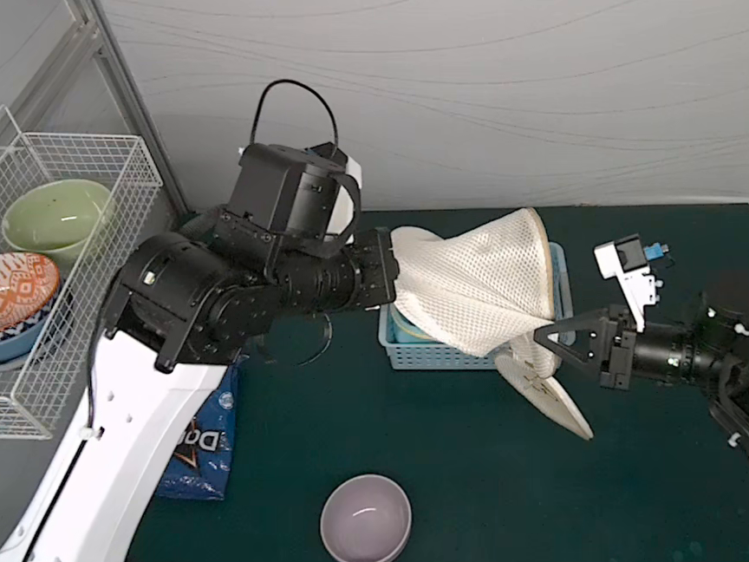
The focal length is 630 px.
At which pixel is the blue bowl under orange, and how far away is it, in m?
(20, 341), 0.585 m
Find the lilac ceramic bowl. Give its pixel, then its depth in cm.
(367, 520), 85.4 cm
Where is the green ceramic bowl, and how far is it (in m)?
(55, 218), 0.754 m
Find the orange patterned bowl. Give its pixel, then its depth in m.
(21, 284), 0.659 m
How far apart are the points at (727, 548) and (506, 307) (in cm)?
48.0
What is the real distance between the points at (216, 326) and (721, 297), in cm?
42.0
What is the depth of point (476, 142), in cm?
114.4
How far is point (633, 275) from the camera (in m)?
0.628
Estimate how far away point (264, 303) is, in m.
0.415
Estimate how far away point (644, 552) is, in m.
0.834
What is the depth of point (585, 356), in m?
0.667
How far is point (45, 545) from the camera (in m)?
0.376
